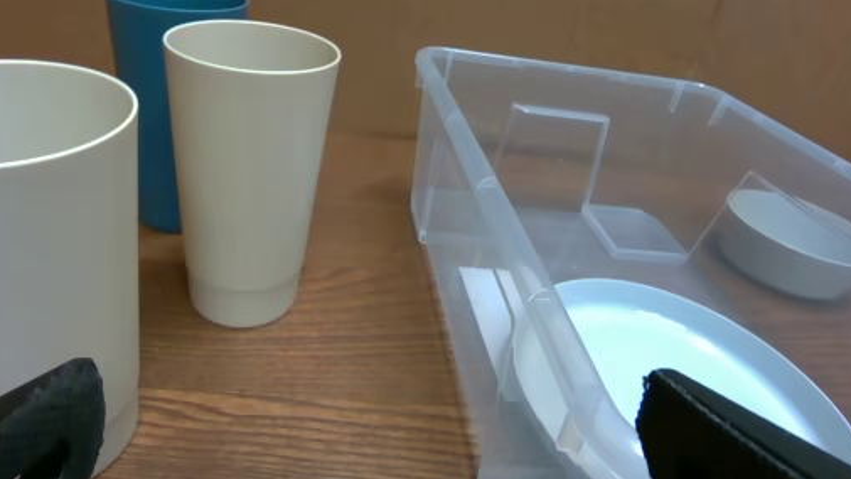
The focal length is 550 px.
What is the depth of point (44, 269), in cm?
16.9
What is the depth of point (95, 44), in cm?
56.3
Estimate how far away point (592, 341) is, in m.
0.347
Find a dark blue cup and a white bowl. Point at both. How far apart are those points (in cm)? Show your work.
Dark blue cup: at (144, 21), depth ≈ 31.6 cm
White bowl: at (796, 245), depth ≈ 38.9 cm
Gap across the image ≈ 45.7 cm
Depth gap = 38.9 − 31.6 = 7.3 cm
Distance = √(gap across the image² + depth gap²) = √(45.7² + 7.3²) = 46.3 cm
